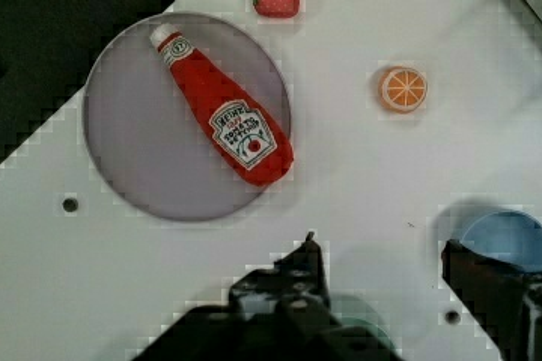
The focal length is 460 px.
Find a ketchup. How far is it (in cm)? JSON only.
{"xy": [250, 142], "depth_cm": 50.5}
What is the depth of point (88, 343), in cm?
56.2
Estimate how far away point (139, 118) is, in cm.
54.7
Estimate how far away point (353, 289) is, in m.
0.574
